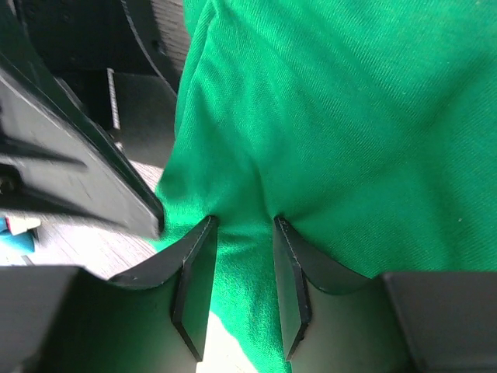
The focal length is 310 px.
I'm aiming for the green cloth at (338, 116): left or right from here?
right
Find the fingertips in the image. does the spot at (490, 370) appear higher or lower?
lower
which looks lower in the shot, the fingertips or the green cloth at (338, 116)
the fingertips
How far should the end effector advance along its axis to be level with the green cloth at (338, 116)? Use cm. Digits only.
1.0
